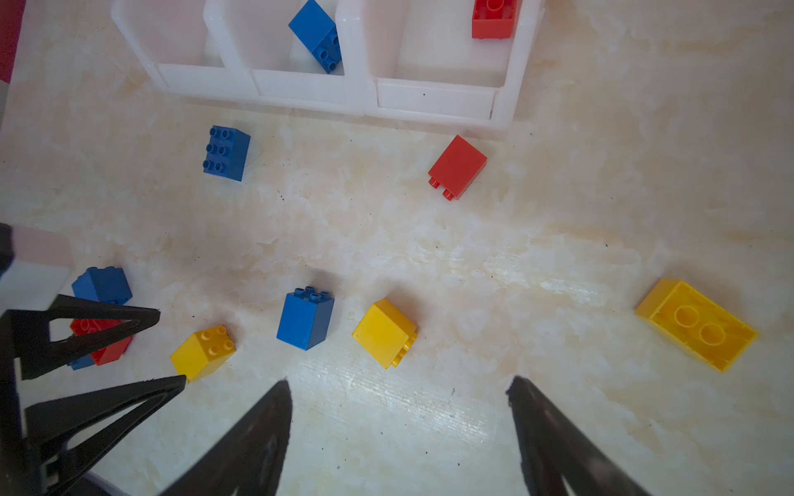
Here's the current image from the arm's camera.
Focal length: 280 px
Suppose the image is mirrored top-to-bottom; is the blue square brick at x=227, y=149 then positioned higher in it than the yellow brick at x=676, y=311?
No.

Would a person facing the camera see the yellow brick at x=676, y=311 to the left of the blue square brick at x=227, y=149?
Yes.

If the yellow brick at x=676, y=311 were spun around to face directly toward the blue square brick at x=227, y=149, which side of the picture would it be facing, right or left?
Left.

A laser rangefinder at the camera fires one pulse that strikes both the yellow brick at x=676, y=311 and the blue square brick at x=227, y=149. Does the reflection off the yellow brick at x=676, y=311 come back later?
No.

